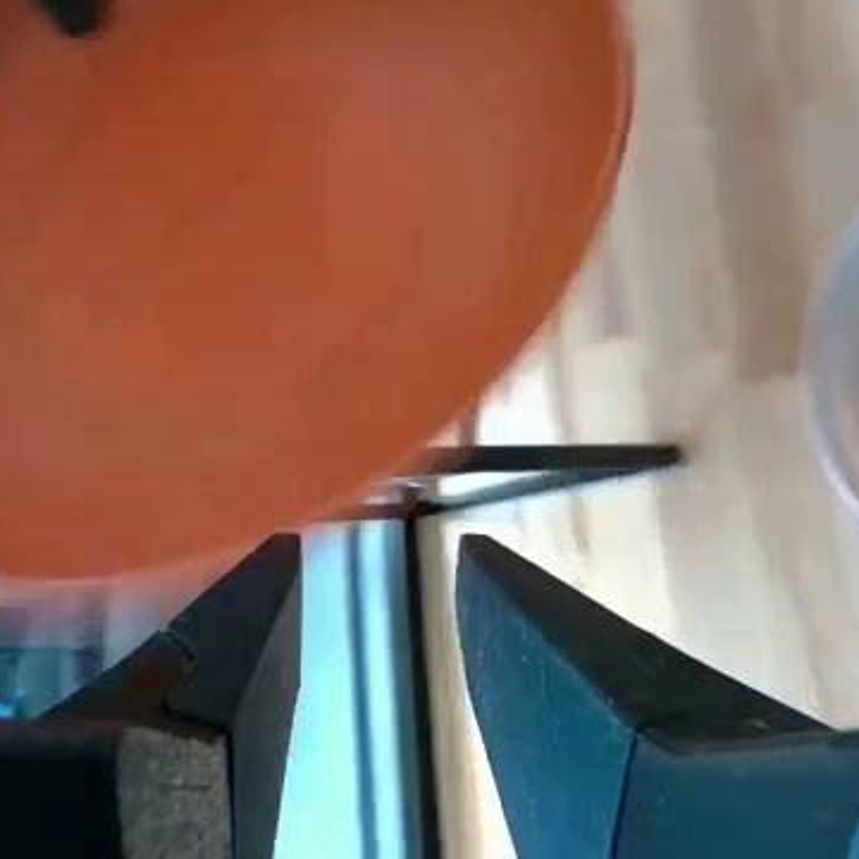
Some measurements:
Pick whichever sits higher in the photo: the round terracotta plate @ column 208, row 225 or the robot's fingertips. The round terracotta plate @ column 208, row 225 is higher in the photo.
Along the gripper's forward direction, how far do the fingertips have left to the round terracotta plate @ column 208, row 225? About 8.6 cm.
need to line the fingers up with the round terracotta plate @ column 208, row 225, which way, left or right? From what I can see, left.
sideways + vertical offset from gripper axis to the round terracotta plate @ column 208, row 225 It's 3.5 cm to the left and 4.0 cm up in the gripper's frame.
